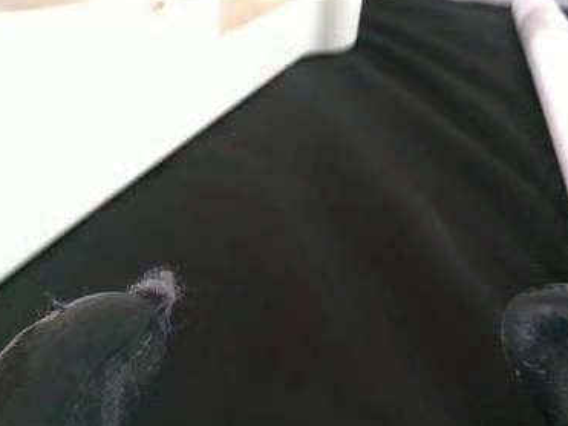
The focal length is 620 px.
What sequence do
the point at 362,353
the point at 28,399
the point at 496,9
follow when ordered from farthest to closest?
1. the point at 496,9
2. the point at 362,353
3. the point at 28,399

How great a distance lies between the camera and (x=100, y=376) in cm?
7.4

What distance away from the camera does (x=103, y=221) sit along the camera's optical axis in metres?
0.242

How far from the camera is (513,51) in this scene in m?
0.411

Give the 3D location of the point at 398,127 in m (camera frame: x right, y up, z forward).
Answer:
(0.058, 0.043, 0.320)

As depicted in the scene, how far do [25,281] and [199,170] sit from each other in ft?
0.315

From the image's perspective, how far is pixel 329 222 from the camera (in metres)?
0.247

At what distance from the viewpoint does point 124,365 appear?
80mm

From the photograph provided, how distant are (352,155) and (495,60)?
156 millimetres

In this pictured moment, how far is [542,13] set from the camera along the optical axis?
413 mm

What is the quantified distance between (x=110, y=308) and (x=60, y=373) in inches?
0.64

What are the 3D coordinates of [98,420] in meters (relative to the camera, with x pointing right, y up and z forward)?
(-0.021, -0.024, 0.071)

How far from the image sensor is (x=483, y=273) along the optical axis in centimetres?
22.1

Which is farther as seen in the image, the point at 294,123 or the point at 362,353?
the point at 294,123

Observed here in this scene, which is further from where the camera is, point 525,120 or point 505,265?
point 525,120

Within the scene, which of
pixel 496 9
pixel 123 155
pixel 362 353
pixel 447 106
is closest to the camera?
pixel 362 353

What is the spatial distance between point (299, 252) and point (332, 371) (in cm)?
5.8

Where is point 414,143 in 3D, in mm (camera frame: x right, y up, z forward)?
(64, 34, 307)

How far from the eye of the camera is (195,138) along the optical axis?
0.306m

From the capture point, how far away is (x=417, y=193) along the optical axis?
0.873 ft

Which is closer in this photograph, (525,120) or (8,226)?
(8,226)

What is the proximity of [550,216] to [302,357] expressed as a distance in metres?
0.127
